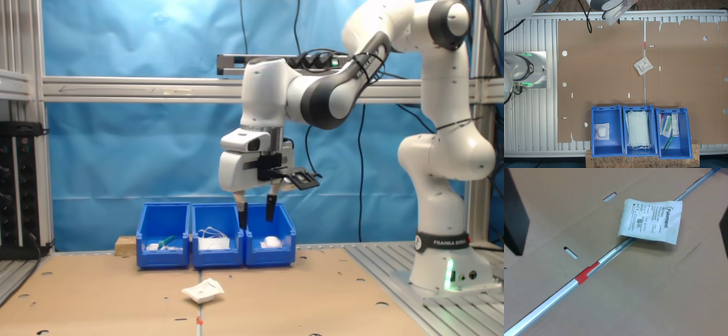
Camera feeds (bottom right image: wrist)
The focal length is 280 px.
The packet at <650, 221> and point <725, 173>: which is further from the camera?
point <725, 173>

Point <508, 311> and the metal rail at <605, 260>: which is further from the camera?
metal rail at <605, 260>

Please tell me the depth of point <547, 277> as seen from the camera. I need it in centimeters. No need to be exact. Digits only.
37

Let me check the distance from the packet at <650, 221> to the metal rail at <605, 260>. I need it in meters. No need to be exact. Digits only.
0.09

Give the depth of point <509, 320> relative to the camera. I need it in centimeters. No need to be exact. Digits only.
33

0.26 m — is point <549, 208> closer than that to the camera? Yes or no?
No

